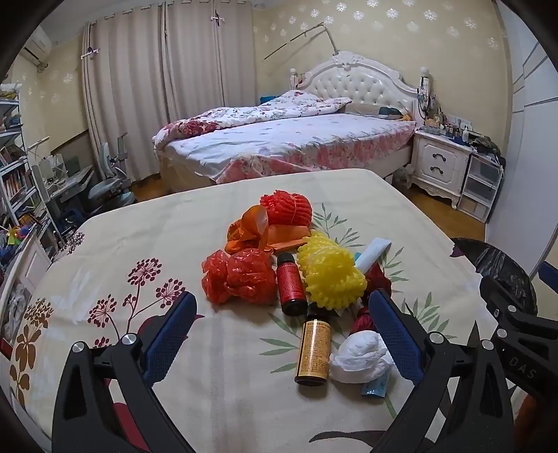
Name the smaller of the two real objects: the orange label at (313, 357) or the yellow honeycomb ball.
orange label
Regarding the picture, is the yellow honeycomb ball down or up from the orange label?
up
